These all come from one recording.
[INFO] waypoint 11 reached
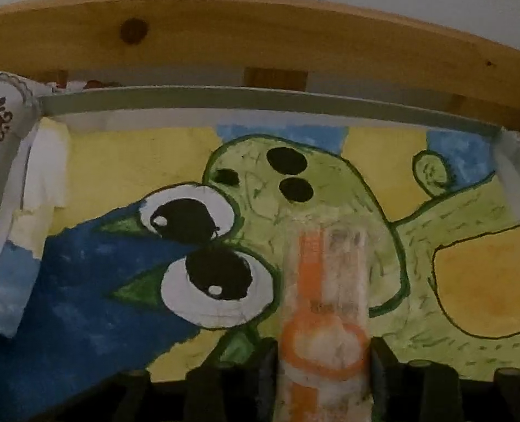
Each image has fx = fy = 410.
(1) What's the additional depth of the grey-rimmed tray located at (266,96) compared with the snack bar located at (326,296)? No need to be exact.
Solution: Roughly 10 centimeters
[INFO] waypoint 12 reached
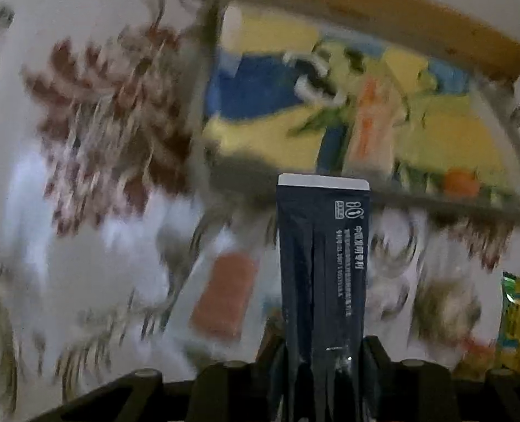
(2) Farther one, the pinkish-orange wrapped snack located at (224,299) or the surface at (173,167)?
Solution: The surface at (173,167)
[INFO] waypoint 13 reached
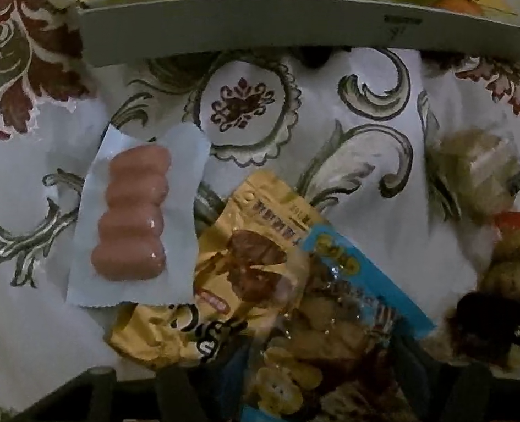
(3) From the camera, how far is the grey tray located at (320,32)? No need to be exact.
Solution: Roughly 20 centimeters
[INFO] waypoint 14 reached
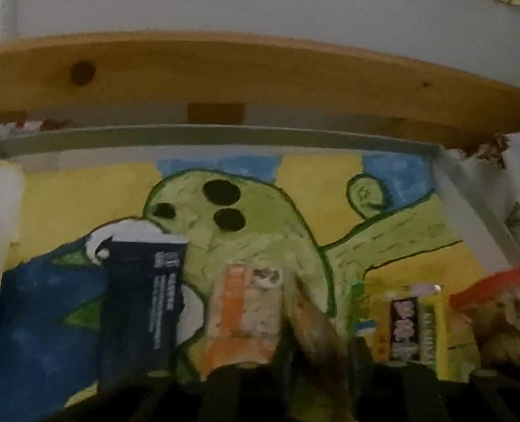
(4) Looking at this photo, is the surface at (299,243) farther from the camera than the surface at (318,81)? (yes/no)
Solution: No
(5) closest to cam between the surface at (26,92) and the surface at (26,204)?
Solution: The surface at (26,204)
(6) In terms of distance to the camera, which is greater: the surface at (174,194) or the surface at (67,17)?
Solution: The surface at (67,17)
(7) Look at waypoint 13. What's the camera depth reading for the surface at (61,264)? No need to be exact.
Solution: Roughly 17 centimeters
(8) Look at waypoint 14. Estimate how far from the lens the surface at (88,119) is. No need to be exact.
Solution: Roughly 29 centimeters
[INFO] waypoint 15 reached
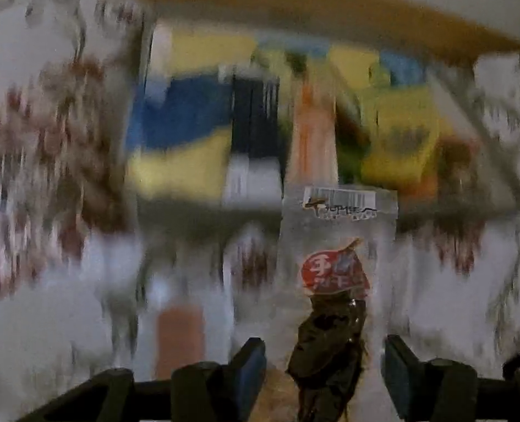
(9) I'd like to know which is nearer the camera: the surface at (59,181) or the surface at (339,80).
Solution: The surface at (59,181)
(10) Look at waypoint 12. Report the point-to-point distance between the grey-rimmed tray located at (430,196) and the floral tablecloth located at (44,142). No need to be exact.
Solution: Roughly 30 centimeters
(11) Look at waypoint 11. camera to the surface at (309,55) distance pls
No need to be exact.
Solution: Roughly 29 centimeters
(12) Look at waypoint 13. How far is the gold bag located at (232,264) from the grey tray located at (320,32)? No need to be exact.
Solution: Roughly 13 centimeters
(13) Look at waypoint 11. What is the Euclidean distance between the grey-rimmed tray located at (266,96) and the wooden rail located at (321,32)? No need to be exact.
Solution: Roughly 7 centimeters
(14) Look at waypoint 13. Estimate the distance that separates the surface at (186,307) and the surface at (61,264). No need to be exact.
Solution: Roughly 6 centimeters
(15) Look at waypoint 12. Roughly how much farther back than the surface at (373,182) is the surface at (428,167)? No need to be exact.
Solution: Roughly 7 centimeters
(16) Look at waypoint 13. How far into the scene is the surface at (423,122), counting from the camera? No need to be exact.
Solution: Roughly 20 centimeters
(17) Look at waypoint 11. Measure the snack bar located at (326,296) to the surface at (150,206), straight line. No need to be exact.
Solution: Roughly 11 centimeters
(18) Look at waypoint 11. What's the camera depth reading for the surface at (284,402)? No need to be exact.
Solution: Roughly 13 centimeters
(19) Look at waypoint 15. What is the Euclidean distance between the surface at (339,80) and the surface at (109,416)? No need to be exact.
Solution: Roughly 42 centimeters
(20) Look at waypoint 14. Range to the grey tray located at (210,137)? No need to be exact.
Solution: Roughly 28 centimeters
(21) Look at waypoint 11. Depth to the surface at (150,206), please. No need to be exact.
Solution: Roughly 22 centimeters
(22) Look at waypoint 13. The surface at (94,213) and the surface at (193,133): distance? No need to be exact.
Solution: Roughly 6 centimeters
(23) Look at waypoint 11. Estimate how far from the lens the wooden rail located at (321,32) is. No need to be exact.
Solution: Roughly 28 centimeters
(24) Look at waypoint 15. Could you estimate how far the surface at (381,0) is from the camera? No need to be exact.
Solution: Roughly 46 centimeters
